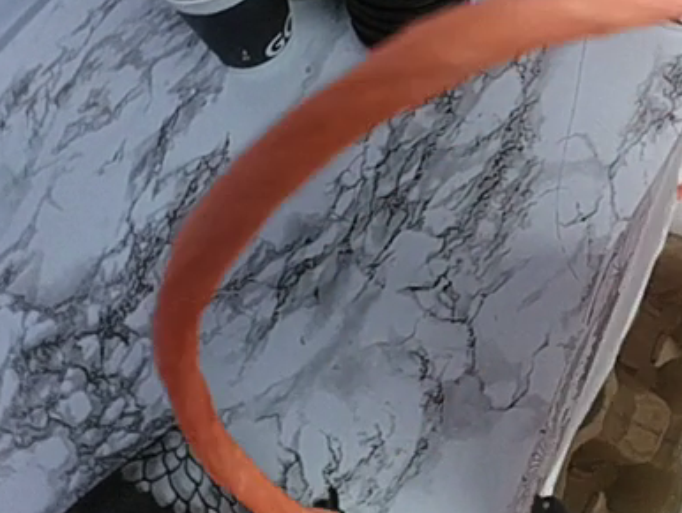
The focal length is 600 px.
the spot at pixel (211, 130) depth value:
0.437 meters
the spot at pixel (11, 413) camera depth:
0.413 meters
the spot at pixel (499, 99) depth (from camera):
0.401 meters
